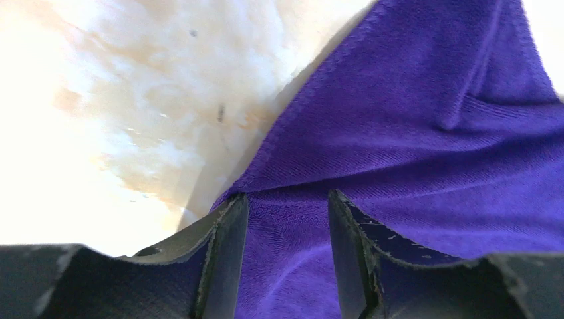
### Fingertips to the purple towel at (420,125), what's the distance in centimetres?
7.9 centimetres.

